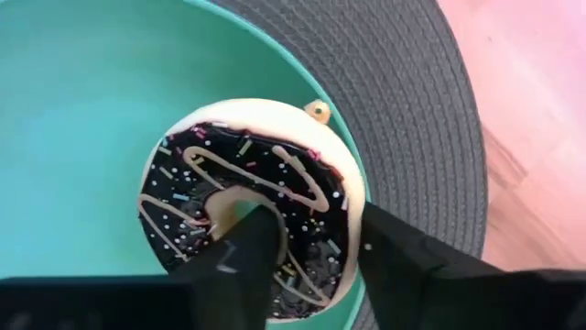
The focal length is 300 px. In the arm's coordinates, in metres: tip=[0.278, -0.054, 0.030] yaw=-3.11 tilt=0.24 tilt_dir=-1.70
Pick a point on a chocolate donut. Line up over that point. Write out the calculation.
Chocolate donut: pixel (249, 206)
Going straight down, the gripper lands at: (320, 214)
Error right in the picture ≈ -0.024 m
Error up in the picture ≈ 0.006 m
Picture right, in the arm's axes = (cos(yaw), sin(yaw)) = (cos(-3.11), sin(-3.11)) = (-1.000, -0.032)
Picture up, in the arm's axes = (-sin(yaw), cos(yaw)) = (0.032, -1.000)
Move = error right · picture right + error up · picture up = -0.024 · (-1.000, -0.032) + 0.006 · (0.032, -1.000) = (0.024, -0.005) m
Goal = tip + move = (0.278, -0.054) + (0.024, -0.005) = (0.302, -0.059) m
Length of the move = √(0.024² + (-0.005)²) = 0.025 m
Already lined up (within 0.02 m)? 0.025 ≥ 0.02, so no
